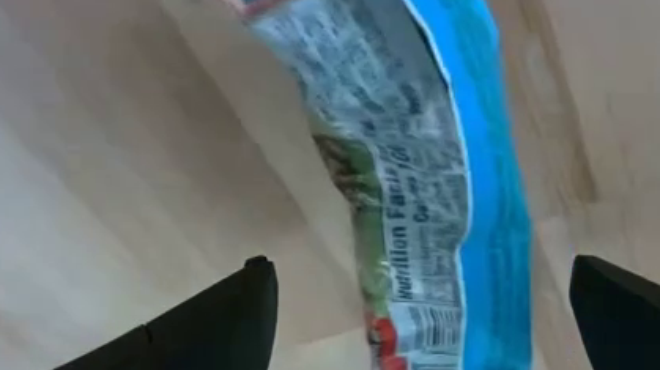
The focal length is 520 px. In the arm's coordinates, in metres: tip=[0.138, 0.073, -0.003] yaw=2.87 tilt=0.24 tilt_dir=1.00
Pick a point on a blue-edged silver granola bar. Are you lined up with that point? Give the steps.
Blue-edged silver granola bar: at (430, 216)
Going straight down, the gripper lands at: (440, 286)
Error right in the image: about -0.004 m
Error up in the image: about 0.024 m
Image right, in the arm's axes = (cos(yaw), sin(yaw)) = (cos(2.87), sin(2.87)) = (-0.963, 0.268)
Image up, in the arm's axes = (-sin(yaw), cos(yaw)) = (-0.268, -0.963)
Move = error right * image right + error up * image up = -0.004 * (-0.963, 0.268) + 0.024 * (-0.268, -0.963) = (-0.003, -0.024) m
Goal = tip + move = (0.138, 0.073) + (-0.003, -0.024) = (0.135, 0.049) m
Distance to move = sqrt((-0.003)^2 + (-0.024)^2) = 0.024 m
Lined up (within 0.02 m)? 0.024 >= 0.02, so no
